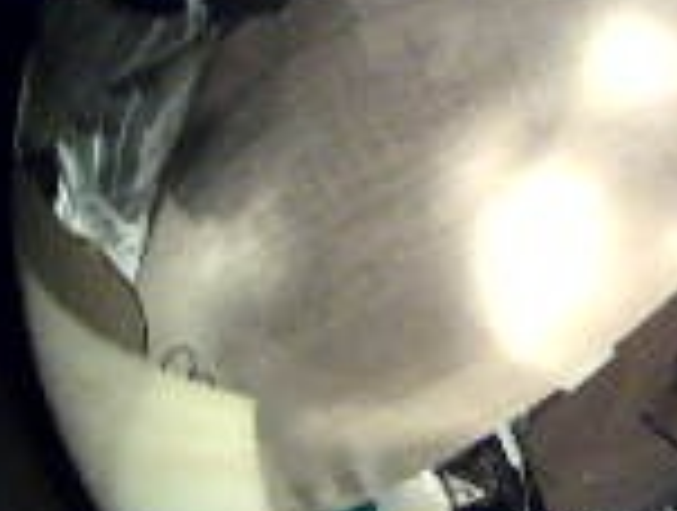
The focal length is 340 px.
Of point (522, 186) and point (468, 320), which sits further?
point (468, 320)

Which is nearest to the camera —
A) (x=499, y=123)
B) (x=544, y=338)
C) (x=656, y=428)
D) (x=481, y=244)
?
(x=499, y=123)

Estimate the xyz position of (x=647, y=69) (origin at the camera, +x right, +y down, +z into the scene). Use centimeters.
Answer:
(15.0, -10.6, 11.3)

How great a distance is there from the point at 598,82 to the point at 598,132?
0.03m

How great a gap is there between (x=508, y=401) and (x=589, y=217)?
0.541 ft

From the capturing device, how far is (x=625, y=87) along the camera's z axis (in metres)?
0.12

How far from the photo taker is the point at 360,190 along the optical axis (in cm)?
19.0

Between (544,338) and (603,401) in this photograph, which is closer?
(544,338)

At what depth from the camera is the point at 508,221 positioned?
177 millimetres

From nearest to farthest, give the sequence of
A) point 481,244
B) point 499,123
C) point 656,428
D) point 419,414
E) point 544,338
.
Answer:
point 499,123
point 481,244
point 544,338
point 419,414
point 656,428

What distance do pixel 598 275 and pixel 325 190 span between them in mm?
176

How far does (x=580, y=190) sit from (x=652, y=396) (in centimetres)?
190.2

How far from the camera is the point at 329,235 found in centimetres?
20.6

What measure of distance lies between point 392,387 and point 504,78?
0.21 meters

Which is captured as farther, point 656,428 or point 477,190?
point 656,428

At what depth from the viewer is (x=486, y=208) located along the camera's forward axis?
17.7cm

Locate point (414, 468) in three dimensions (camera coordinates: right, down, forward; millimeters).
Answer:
(40, 191, 307)

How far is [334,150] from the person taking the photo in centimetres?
18.4

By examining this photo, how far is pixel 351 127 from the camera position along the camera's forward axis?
17.6cm

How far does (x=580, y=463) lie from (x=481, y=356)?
81.46 inches

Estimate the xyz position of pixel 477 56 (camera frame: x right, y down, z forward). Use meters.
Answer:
(0.054, -0.095, 0.143)

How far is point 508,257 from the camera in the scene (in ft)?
0.62

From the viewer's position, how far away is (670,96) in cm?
11.3
